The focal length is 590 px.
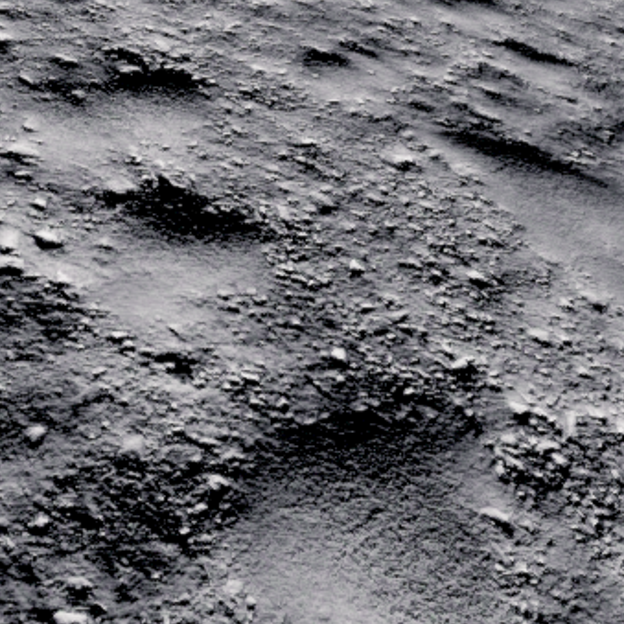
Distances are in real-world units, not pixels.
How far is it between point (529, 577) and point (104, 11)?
11.4 feet

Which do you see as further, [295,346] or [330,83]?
[330,83]

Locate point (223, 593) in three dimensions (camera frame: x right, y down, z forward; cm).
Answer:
(-25, 74, 167)

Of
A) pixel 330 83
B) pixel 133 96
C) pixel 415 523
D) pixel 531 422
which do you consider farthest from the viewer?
pixel 330 83

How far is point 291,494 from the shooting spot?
192cm

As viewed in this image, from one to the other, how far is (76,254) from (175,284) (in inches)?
15.6

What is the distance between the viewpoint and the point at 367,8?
186 inches

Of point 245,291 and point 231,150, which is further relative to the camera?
point 231,150

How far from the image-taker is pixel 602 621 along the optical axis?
82.6 inches

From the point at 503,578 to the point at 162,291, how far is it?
142cm

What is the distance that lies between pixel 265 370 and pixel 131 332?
0.50 meters

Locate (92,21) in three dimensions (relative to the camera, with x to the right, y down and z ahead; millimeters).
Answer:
(-1309, -1747, 3179)

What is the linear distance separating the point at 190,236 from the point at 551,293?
1765mm

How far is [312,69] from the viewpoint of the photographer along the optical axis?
3.72 m

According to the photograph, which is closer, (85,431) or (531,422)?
(85,431)

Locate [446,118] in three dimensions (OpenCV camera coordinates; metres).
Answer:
(0.85, -1.27, 3.89)

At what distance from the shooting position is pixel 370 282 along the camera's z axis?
2647 mm

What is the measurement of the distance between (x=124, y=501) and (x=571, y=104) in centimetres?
450

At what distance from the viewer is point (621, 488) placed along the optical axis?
2462mm

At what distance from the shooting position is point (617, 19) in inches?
268

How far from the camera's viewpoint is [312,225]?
2741 millimetres

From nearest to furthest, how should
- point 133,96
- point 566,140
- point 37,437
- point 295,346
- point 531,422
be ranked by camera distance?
point 37,437
point 295,346
point 531,422
point 133,96
point 566,140

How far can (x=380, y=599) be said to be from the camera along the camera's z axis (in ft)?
6.05
